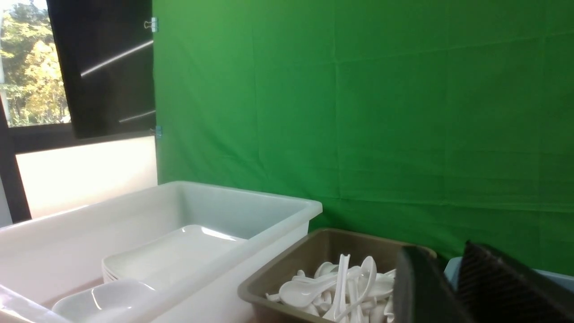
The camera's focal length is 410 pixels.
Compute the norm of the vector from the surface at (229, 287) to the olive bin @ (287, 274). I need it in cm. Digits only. 13.1
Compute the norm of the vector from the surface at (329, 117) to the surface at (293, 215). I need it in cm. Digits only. 19.5
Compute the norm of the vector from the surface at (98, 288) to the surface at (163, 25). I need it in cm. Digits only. 62.3
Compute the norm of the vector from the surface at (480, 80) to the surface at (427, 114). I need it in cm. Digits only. 9.3
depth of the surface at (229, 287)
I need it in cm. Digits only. 56.0
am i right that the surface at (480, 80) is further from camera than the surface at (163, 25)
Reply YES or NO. NO
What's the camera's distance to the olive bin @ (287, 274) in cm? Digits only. 66.5
